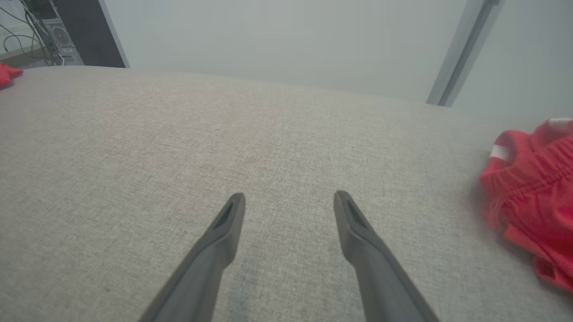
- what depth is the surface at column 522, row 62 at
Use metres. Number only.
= 0.472
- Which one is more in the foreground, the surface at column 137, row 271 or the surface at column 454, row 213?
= surface at column 137, row 271
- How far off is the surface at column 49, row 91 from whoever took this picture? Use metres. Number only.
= 0.310
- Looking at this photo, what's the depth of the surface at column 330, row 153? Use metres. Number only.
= 0.190
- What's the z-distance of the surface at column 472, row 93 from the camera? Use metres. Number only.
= 0.541
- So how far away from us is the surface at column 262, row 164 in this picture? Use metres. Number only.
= 0.177
